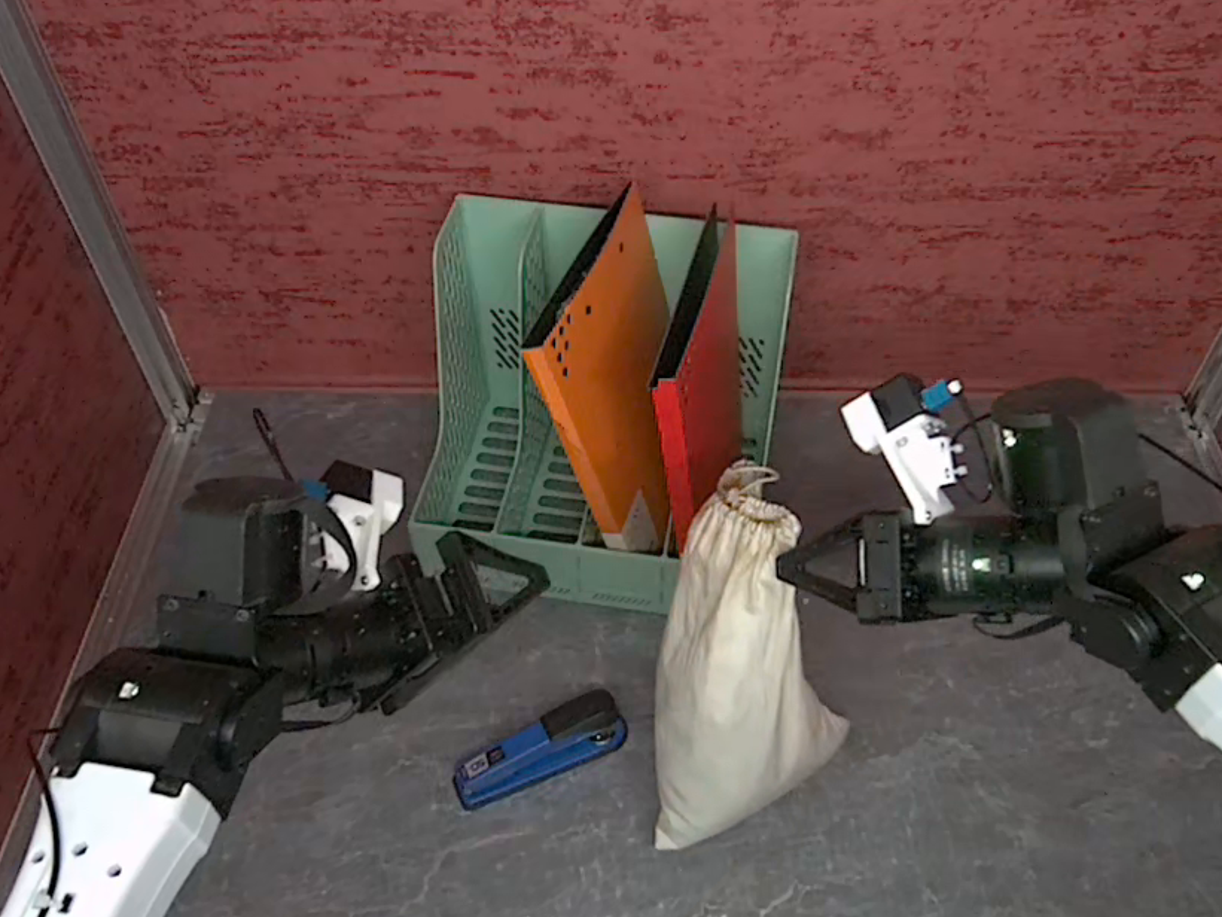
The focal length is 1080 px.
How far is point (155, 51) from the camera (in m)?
0.954
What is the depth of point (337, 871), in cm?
88.7
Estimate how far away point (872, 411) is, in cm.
65.2
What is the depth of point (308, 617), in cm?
60.0
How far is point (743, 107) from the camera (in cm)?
98.9
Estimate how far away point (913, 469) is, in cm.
63.8
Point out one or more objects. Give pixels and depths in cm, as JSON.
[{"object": "orange folder", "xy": [603, 344], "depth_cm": 93.3}, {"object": "blue black stapler", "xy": [587, 727], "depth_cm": 94.8}]
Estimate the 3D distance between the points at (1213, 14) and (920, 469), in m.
0.583
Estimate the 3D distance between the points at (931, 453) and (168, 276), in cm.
87.4
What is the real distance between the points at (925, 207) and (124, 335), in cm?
85.1
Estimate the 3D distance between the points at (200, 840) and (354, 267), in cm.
76.2
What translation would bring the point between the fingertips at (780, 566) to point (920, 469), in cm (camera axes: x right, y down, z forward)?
7.6, -6.1, -5.5
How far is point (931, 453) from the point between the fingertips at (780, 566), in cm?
12.2
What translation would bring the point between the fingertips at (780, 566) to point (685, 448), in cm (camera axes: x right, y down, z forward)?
-5.5, -8.4, 17.4
